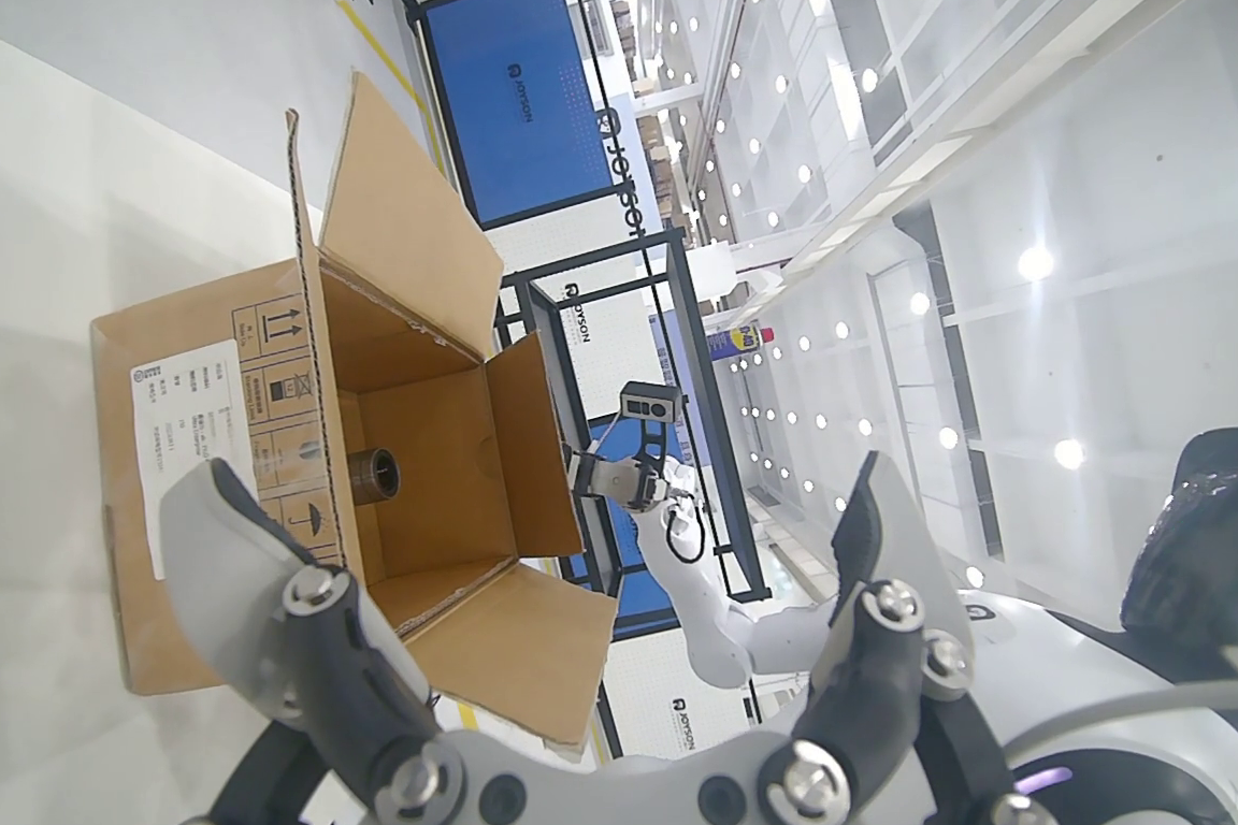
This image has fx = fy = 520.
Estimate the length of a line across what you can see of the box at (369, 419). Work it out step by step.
True span ≈ 34.7 cm
Edge pixels: (101, 452), (550, 398)
Apparent span = √((550 − 101)² + (452 − 398)²) = 452 px
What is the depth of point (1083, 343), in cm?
376.2
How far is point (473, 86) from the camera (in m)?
3.263
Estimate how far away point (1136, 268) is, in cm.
327.1
